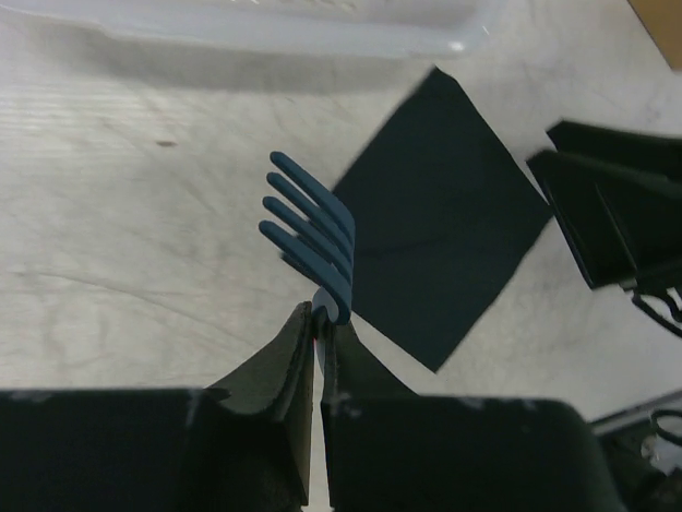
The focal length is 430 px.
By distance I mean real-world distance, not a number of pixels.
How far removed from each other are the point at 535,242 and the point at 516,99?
0.454 ft

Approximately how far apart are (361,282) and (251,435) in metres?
0.317

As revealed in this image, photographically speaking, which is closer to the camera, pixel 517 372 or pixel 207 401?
pixel 207 401

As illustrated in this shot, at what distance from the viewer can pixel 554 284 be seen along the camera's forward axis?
450 millimetres

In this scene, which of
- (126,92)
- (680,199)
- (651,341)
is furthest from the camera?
(651,341)

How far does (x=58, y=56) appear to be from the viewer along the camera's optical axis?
25.2 cm

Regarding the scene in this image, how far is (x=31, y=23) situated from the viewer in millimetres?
245

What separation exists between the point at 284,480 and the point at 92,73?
28.4cm

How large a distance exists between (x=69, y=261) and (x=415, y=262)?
262 millimetres

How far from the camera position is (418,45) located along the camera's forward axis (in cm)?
22.4

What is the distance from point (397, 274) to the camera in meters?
0.373

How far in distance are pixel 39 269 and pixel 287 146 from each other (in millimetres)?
183

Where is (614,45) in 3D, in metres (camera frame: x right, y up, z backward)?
(0.263, 0.202, -0.411)

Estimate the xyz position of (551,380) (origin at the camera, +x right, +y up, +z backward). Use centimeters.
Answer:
(24.0, -14.1, -48.2)

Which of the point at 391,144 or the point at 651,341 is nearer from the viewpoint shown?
the point at 391,144

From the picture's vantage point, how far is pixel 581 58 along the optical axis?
0.399m

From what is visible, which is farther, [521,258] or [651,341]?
[651,341]

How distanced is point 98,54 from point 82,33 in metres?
0.013

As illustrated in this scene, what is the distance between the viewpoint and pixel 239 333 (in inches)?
13.04

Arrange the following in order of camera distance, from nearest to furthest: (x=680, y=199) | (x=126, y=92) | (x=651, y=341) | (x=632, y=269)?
(x=680, y=199), (x=632, y=269), (x=126, y=92), (x=651, y=341)

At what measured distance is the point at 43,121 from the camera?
0.841 feet

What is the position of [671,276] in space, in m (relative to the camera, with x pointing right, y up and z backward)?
(0.169, -0.011, -0.217)

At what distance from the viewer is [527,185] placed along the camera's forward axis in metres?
0.406
